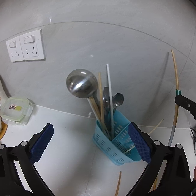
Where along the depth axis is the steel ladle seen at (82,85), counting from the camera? Roughly 17.3cm from the viewpoint.
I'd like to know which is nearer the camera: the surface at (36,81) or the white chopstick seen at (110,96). It looks like the white chopstick seen at (110,96) is nearer.
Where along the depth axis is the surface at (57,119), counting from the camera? Maybe 35.8cm.
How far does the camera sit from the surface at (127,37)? That's 15.8cm.
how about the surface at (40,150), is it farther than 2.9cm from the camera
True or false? True
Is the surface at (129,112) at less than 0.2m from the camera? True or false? False
